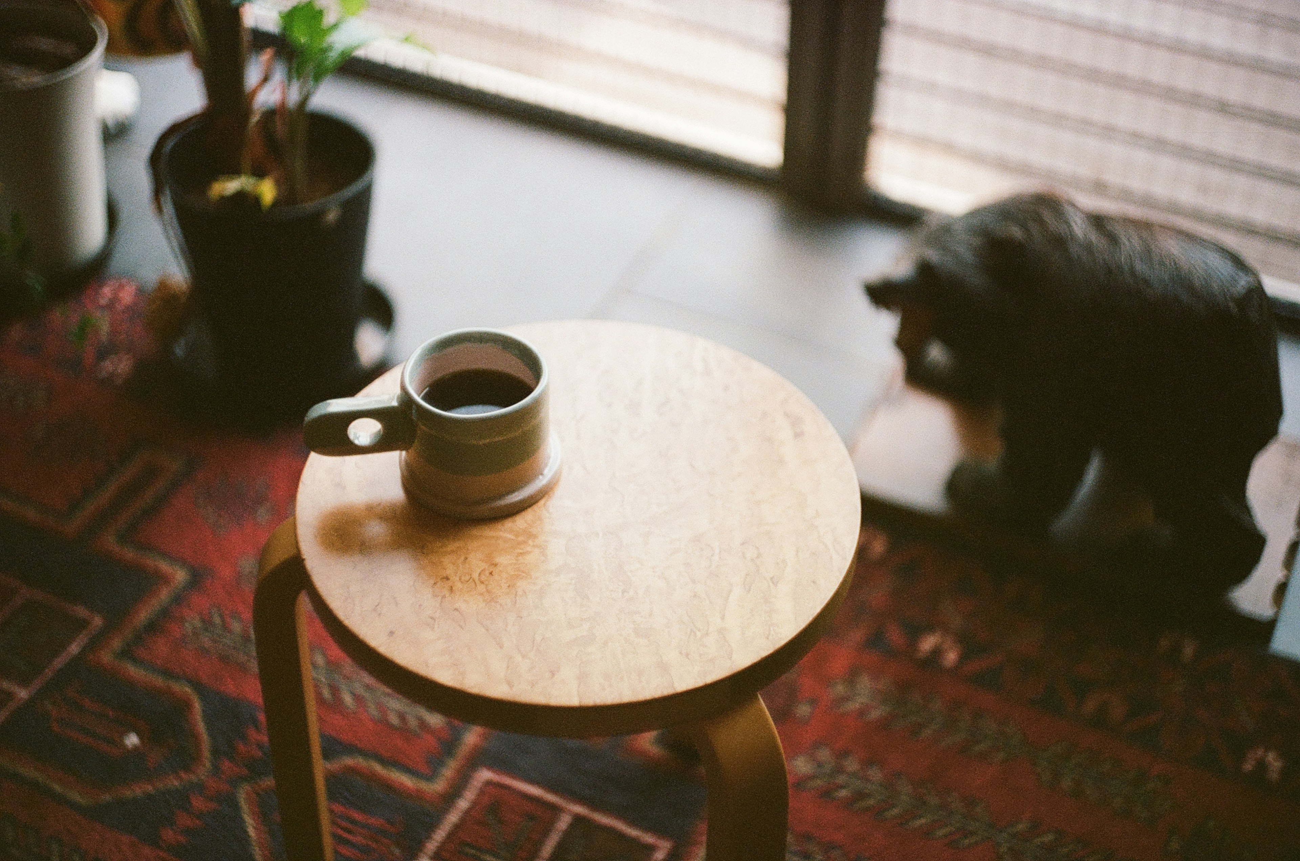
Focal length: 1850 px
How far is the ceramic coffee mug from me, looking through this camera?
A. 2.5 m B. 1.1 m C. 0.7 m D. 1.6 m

B

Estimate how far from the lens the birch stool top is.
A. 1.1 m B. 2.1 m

A

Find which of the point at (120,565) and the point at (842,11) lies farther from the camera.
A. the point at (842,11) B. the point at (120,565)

A

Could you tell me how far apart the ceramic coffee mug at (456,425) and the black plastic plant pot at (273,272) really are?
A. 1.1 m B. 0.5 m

B

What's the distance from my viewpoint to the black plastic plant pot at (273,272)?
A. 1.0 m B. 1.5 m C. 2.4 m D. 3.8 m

B

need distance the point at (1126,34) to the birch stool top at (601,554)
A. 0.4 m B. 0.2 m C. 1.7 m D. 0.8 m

D

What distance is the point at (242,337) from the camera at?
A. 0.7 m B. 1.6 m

B

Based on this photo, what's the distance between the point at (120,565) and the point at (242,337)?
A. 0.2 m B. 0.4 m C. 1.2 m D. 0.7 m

A

